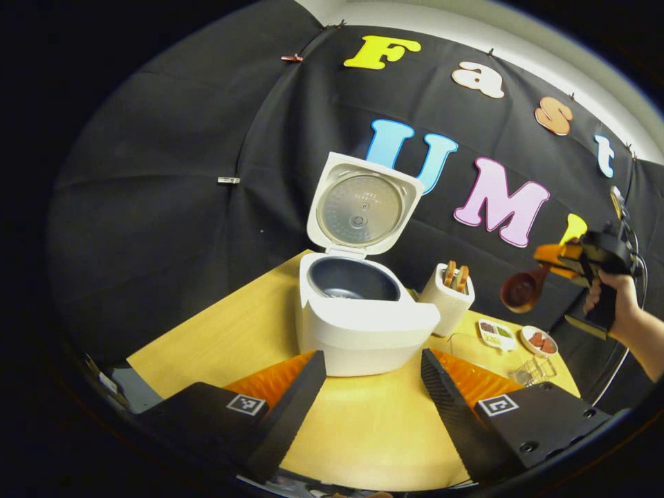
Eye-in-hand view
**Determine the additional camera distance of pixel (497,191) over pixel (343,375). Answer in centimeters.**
27.4

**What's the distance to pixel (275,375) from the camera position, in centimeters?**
11.1

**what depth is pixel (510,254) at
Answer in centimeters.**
64.3

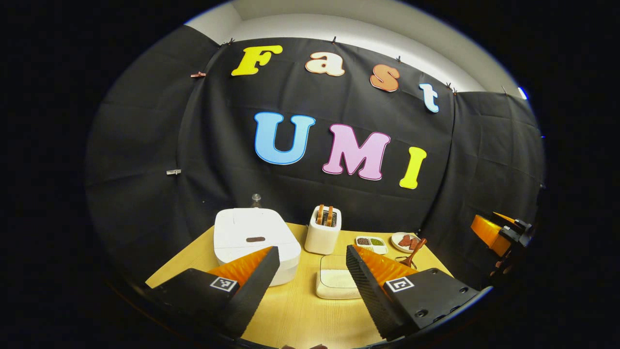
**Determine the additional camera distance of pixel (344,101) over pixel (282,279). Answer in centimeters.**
37.7

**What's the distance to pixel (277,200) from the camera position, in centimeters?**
83.9

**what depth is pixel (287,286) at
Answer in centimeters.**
37.5

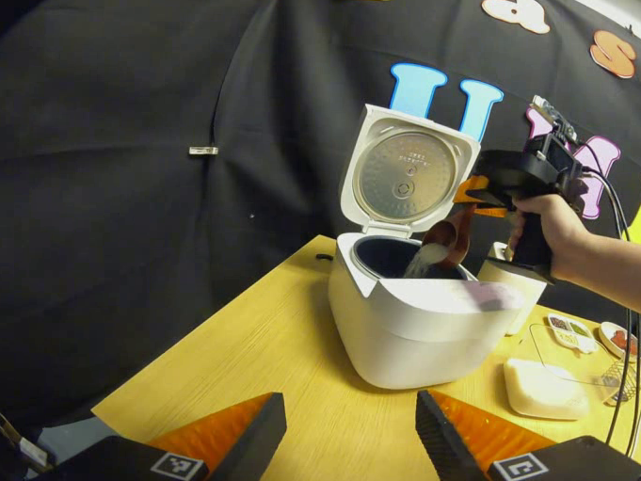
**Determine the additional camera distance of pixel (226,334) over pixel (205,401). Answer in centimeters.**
13.2

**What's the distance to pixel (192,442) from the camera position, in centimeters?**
8.6

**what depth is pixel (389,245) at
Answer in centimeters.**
55.3

